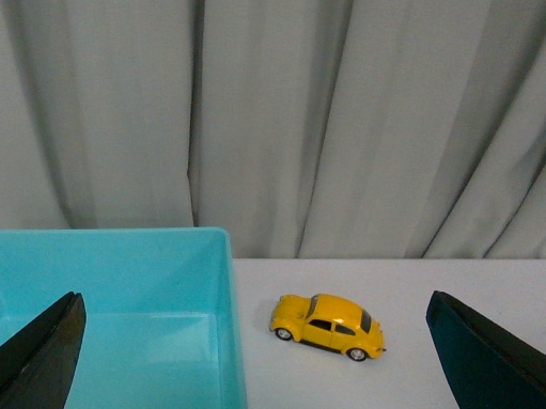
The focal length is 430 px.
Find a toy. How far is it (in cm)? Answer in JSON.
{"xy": [326, 321], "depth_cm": 39.4}
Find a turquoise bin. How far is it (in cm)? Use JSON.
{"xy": [158, 389], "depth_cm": 36.7}
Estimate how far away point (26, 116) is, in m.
0.40
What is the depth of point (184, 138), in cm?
41.8
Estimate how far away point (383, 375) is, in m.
0.38
